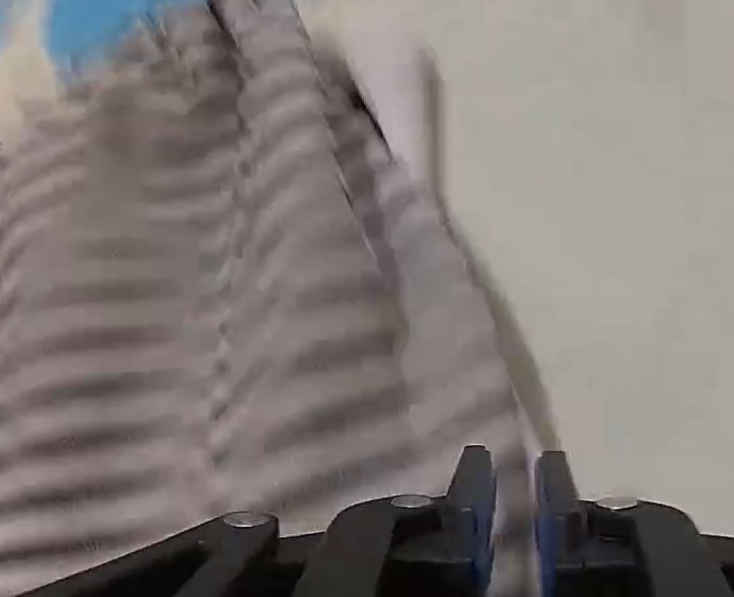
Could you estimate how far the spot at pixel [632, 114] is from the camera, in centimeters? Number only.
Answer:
25.8
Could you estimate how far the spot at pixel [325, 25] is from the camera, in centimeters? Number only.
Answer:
32.9
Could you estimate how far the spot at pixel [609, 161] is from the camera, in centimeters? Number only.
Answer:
25.3
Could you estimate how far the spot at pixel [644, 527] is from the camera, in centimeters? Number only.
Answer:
8.7
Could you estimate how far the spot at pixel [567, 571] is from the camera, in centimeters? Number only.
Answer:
8.7
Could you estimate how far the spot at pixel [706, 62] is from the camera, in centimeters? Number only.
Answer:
25.6
